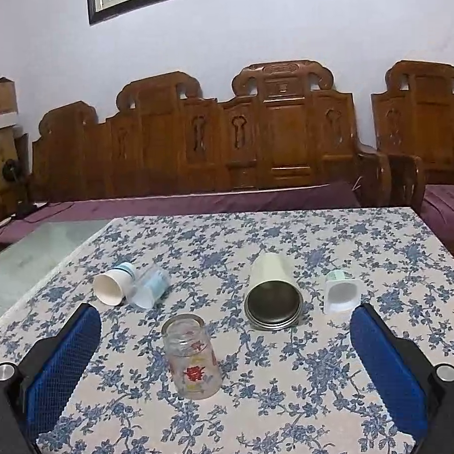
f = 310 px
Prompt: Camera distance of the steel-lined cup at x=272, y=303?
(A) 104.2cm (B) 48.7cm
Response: B

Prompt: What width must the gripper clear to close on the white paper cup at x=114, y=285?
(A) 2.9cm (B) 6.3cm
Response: B

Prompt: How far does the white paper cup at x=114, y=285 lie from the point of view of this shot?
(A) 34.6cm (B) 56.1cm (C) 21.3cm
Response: B

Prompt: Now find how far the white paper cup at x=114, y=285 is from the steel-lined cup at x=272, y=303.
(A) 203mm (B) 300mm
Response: B

